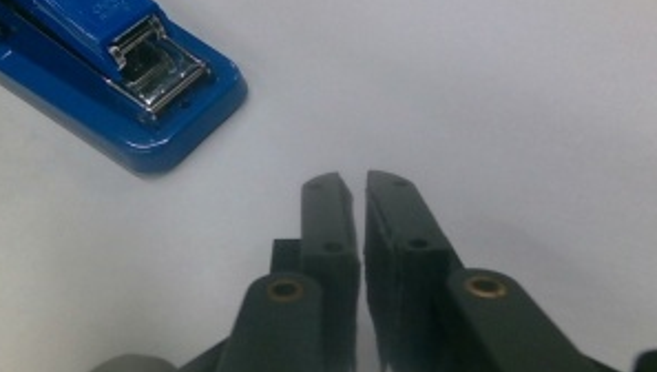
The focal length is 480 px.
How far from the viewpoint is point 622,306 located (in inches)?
5.11

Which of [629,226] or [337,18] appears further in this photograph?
[337,18]

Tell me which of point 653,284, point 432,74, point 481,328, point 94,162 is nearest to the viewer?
point 481,328

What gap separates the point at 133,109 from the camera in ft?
0.477

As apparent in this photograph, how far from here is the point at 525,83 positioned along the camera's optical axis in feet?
0.564

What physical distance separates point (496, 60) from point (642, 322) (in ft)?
0.320

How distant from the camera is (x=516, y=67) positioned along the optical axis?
6.92 inches

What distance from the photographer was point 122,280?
0.133 m

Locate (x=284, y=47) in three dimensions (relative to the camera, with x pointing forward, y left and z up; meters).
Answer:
(0.182, 0.017, 0.053)

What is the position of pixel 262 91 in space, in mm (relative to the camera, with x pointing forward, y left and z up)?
(170, 24, 33)

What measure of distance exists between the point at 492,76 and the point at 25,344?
0.551ft

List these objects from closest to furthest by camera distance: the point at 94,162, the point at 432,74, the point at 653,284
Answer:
the point at 653,284, the point at 94,162, the point at 432,74

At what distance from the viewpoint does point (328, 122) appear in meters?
0.162

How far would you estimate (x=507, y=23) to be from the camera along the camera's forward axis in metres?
0.188

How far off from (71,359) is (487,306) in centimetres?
10.8

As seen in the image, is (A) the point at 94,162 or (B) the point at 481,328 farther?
(A) the point at 94,162

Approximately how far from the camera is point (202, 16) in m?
0.192

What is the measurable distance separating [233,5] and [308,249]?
149 millimetres

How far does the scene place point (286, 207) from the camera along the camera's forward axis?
0.476ft

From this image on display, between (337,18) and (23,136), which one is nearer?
(23,136)

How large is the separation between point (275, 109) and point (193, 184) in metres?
0.039

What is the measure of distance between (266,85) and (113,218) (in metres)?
0.069

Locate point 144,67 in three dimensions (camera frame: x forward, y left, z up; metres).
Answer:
(0.146, 0.057, 0.037)
